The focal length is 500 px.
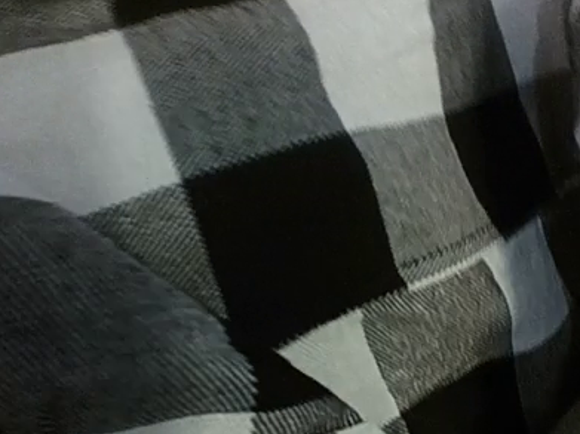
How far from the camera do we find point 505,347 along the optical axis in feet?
0.45

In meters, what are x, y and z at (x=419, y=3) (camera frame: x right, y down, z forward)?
(0.039, -0.068, 0.144)

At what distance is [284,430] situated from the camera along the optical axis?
0.11 m

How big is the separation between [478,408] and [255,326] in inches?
2.83

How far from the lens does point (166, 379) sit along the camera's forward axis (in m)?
0.10

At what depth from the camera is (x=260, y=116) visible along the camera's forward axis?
0.12 m

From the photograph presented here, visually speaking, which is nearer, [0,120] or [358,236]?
[0,120]

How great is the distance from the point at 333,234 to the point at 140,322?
51mm

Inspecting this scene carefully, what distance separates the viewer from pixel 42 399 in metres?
0.09

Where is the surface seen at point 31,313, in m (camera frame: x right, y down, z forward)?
(-0.055, 0.019, 0.096)

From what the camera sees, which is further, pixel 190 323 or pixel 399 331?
pixel 399 331

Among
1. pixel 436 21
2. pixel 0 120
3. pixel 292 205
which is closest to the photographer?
pixel 0 120

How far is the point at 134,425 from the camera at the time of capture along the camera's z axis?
0.316 feet

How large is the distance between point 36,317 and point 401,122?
106mm

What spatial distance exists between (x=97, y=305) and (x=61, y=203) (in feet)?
0.08

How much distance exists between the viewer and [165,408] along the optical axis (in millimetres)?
99

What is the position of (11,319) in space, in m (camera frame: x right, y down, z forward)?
(-0.060, 0.020, 0.094)

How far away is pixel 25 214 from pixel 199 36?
5.8cm

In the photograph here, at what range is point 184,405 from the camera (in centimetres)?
10.1

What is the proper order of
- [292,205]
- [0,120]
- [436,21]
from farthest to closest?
1. [436,21]
2. [292,205]
3. [0,120]

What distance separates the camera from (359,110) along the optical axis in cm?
13.3

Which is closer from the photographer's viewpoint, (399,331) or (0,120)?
(0,120)

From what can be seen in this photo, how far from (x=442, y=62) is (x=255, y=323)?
3.79 inches
